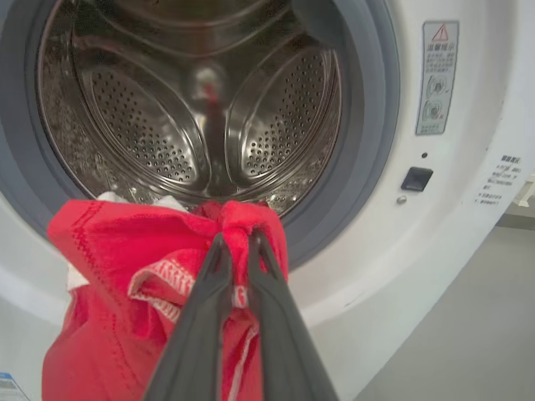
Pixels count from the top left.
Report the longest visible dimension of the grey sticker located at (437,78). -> 8cm
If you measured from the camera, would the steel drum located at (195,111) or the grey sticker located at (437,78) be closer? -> the grey sticker
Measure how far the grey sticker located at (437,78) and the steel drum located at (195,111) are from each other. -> 44cm
